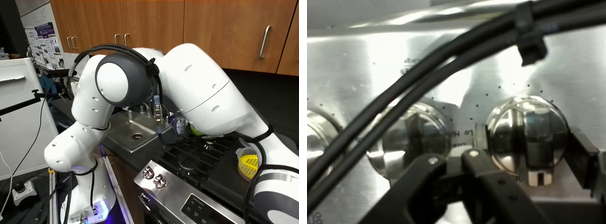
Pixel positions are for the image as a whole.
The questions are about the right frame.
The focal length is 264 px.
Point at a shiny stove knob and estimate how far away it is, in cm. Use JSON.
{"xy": [527, 135], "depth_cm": 14.2}
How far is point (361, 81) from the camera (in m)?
0.17
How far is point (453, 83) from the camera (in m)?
0.17
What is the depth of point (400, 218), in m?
0.09
